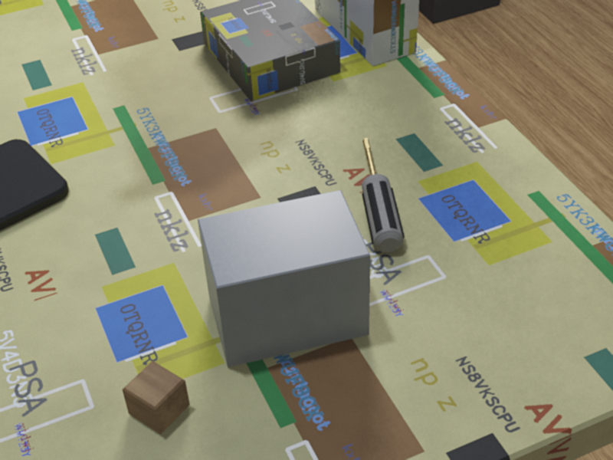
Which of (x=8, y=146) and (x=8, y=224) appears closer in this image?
(x=8, y=224)

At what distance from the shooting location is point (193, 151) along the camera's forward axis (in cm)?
61.8

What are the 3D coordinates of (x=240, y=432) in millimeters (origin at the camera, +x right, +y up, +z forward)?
(-31, -97, 460)

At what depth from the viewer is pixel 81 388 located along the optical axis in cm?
48.2

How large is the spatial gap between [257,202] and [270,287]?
0.13 metres

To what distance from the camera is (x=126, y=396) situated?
457 millimetres

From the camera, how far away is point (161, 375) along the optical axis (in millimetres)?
460

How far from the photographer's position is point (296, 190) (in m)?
0.59

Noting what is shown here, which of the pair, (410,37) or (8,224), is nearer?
(8,224)

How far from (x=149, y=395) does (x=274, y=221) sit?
104mm

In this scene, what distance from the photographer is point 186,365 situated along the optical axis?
49.1cm

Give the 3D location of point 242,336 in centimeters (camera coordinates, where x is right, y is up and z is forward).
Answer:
(-3.2, -5.2, 47.5)

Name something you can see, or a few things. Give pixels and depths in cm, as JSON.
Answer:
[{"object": "box", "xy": [270, 44], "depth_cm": 65.5}, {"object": "cube", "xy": [156, 397], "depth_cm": 45.0}]

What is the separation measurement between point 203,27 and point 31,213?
0.20 meters

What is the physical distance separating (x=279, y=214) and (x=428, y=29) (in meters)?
1.79

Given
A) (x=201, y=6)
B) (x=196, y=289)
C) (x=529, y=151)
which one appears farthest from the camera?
(x=201, y=6)

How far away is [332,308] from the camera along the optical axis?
47.9 centimetres

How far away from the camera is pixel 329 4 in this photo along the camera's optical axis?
0.71 metres
